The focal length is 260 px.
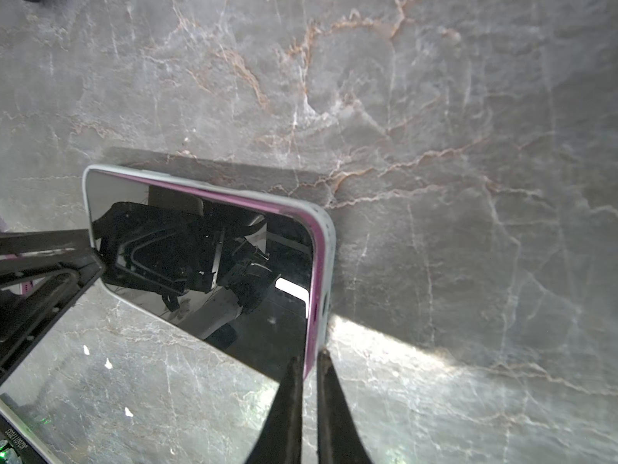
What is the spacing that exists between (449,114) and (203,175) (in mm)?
105

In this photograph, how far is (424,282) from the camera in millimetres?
95

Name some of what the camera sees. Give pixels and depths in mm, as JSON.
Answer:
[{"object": "pale grey phone case", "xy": [330, 258], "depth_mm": 104}]

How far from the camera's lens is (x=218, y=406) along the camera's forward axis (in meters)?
0.164

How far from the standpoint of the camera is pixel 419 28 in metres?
0.078

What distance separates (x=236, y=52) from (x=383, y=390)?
144 mm

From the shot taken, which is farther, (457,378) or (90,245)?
(90,245)

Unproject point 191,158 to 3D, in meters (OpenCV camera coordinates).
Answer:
(-0.057, -0.034, 0.126)

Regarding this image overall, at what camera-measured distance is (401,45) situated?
8.1cm

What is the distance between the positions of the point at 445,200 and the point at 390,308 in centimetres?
4.3

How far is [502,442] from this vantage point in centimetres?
9.8

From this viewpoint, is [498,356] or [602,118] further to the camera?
[498,356]

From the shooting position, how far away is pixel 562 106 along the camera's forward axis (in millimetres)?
70

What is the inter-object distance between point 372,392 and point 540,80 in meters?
0.118

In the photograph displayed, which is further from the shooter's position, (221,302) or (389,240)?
(221,302)

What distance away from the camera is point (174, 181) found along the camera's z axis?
0.393ft

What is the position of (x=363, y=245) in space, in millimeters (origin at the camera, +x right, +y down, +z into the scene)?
(21, 5, 101)

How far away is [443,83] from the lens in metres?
0.079
